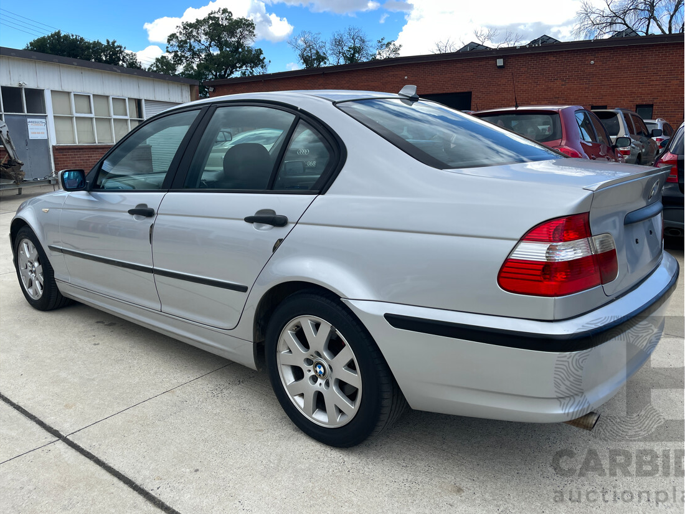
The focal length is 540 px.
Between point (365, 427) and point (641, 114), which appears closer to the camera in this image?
point (365, 427)

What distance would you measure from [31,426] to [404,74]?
797 inches

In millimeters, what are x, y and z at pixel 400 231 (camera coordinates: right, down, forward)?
(218, -97, 2055)

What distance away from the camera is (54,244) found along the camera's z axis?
3.98m

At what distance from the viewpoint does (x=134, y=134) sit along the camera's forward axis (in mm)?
3569

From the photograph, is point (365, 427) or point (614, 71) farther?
point (614, 71)

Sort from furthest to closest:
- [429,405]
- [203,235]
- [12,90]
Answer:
[12,90], [203,235], [429,405]

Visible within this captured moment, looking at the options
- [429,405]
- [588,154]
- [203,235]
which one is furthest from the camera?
[588,154]

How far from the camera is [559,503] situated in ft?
6.75

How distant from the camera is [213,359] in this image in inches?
138

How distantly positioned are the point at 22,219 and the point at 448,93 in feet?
60.2

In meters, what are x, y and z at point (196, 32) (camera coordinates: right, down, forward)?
(-14.92, -22.90, 55.33)

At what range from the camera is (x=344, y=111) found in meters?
2.54

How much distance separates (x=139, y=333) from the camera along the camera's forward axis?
3.99 metres

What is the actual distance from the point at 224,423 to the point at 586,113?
20.8ft

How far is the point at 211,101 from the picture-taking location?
124 inches

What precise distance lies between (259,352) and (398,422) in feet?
2.57

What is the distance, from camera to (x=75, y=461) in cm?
237

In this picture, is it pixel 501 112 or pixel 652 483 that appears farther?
pixel 501 112

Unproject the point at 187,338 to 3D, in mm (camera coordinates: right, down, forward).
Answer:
(-884, 464, 3083)

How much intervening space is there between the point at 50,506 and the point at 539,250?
6.72 feet

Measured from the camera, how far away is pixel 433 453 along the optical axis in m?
2.40

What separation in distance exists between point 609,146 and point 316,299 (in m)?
6.56
